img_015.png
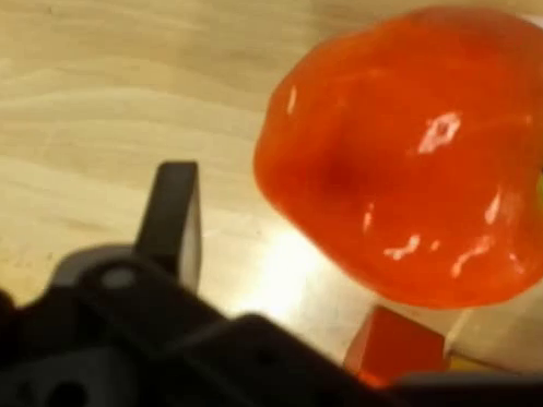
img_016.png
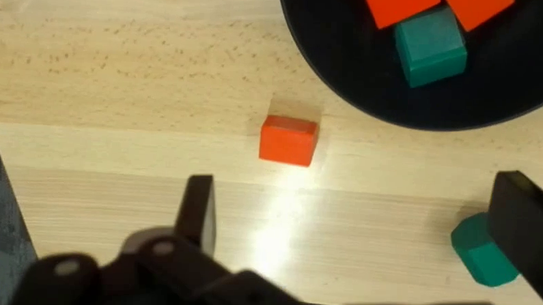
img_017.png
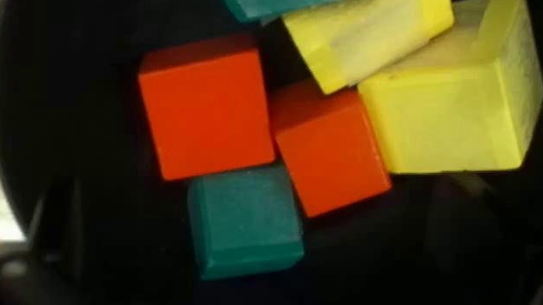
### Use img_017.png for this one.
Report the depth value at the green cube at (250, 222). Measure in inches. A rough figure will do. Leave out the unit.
8

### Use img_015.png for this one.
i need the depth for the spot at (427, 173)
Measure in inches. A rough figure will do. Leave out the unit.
7

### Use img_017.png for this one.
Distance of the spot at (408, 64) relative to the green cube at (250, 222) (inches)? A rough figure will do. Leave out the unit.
3

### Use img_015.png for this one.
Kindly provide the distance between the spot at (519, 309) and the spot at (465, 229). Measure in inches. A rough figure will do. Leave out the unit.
5

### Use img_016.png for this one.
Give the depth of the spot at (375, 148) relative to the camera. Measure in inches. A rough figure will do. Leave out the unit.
14

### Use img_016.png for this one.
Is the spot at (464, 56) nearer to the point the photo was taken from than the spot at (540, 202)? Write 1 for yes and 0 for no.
0

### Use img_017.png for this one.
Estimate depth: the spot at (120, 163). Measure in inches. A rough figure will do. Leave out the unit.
8

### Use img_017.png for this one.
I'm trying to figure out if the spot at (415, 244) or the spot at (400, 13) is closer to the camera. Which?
spot at (400, 13)

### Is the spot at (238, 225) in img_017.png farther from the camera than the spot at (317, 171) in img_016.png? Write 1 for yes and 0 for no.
0

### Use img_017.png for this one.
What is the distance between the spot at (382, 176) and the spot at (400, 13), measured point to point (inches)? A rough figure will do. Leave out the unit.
2

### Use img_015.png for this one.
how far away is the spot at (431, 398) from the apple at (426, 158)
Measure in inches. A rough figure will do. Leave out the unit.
3

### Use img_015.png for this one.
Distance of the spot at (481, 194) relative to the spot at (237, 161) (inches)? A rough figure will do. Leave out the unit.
5

